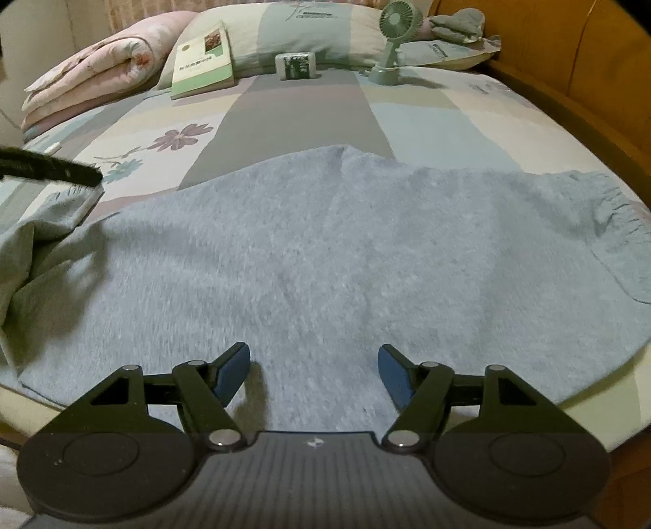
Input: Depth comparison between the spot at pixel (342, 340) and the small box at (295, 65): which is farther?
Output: The small box at (295, 65)
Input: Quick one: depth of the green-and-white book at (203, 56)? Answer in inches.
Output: 23.1 in
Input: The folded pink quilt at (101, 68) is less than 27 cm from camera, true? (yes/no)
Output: No
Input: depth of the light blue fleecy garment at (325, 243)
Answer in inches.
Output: 8.8 in
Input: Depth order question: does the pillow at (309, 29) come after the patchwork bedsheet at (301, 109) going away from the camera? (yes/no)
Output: Yes
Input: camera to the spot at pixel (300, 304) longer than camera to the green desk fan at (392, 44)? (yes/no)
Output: No
